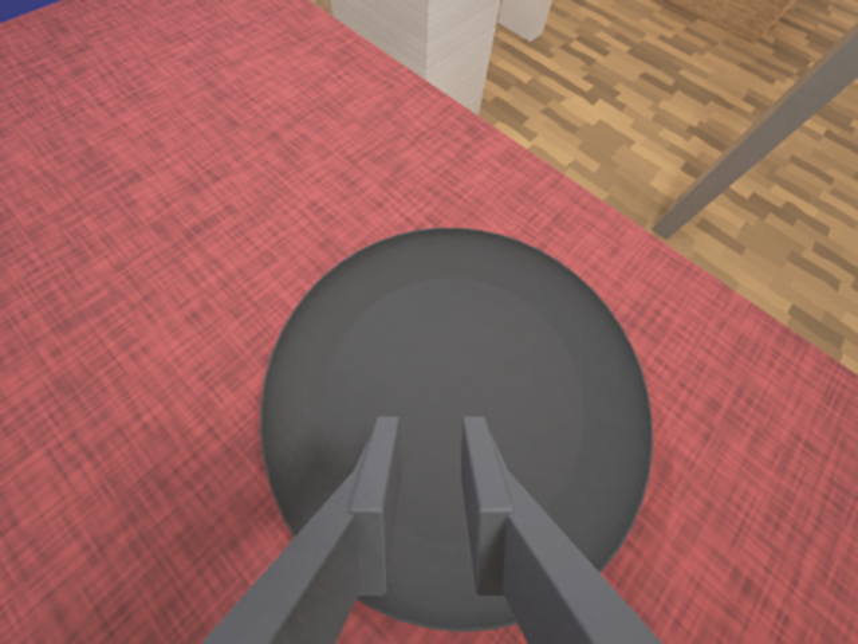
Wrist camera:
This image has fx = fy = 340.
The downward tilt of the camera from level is 68 deg.
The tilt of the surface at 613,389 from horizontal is 28 deg.
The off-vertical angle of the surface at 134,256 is 90 deg.
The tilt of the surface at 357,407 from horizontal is 0 deg.
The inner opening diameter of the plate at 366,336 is 214 millimeters.
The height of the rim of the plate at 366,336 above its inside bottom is 17 millimeters.
